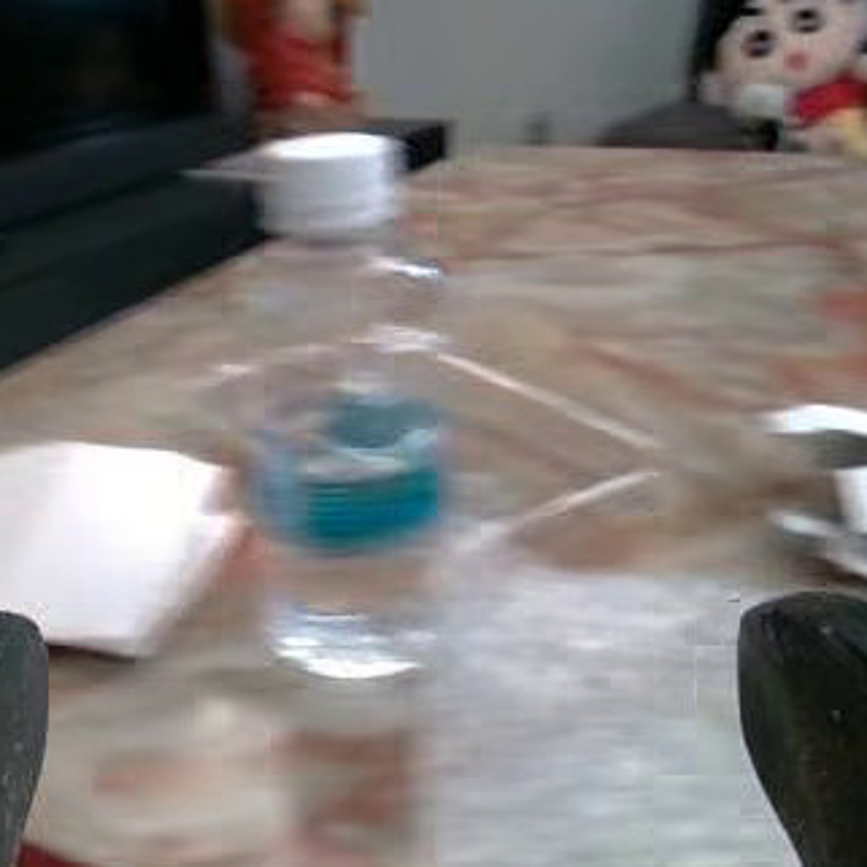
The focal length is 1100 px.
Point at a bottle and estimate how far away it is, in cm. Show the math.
Location: (347, 425)
Edges: (258, 410), (430, 403)
Apparent span = √((430 - 258)² + (410 - 403)²) = 172 px
True span ≈ 4.3 cm
Depth = focal length · true span / apparent span = 1100 · 4.3 / 172 = 27.5 cm
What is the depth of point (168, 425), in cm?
46.1
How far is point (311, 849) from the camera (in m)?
0.247
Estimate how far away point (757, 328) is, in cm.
51.7
